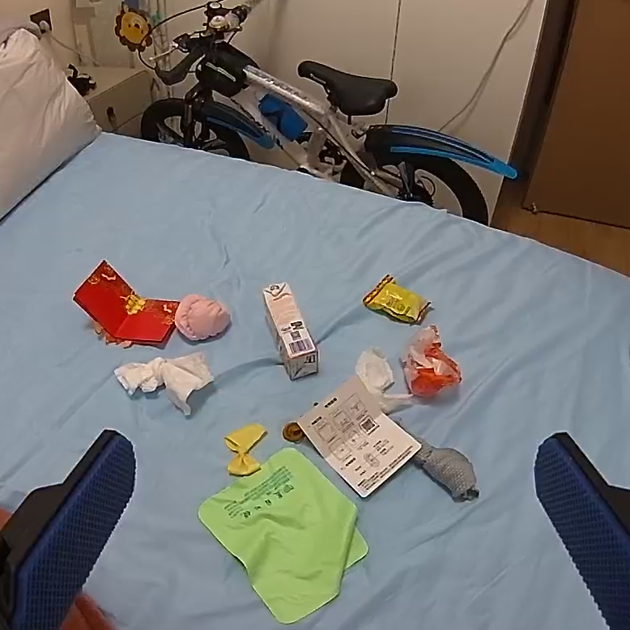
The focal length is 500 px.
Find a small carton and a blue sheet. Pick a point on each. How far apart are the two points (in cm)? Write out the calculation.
Small carton: pixel (296, 346), depth ≈ 59.6 cm
Blue sheet: pixel (472, 588), depth ≈ 43.9 cm
Offset in the image plane ≈ 30.6 cm
Depth offset = 59.6 − 43.9 = 15.7 cm
Total distance = √(offset in the image plane² + depth offset²) = √(30.6² + 15.7²) = 34.4 cm
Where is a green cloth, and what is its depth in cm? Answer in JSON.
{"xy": [283, 519], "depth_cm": 48.7}
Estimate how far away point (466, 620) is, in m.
0.414
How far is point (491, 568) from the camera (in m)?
0.454
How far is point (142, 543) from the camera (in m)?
0.450
